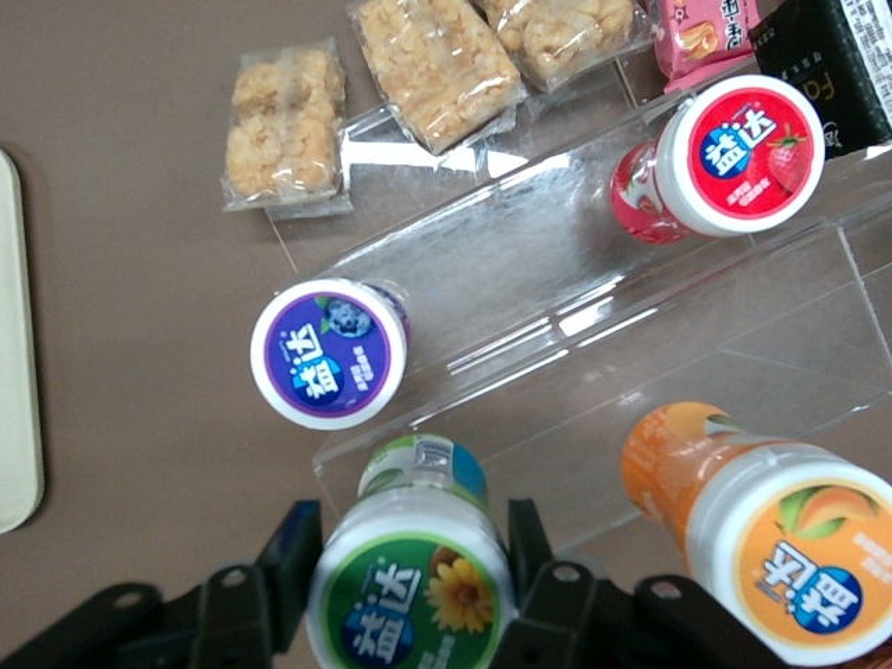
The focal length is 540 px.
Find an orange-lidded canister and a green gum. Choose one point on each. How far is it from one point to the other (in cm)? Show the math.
Orange-lidded canister: at (782, 559), depth ≈ 13.5 cm
Green gum: at (409, 590), depth ≈ 12.6 cm
Offset in the image plane ≈ 9.4 cm
Depth offset = 13.5 - 12.6 = 0.9 cm
Total distance = sqrt(offset in the image plane^2 + depth offset^2) = sqrt(9.4^2 + 0.9^2) = 9.4 cm
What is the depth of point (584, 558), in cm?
36.7
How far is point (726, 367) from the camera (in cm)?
21.5
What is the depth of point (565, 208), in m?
0.352
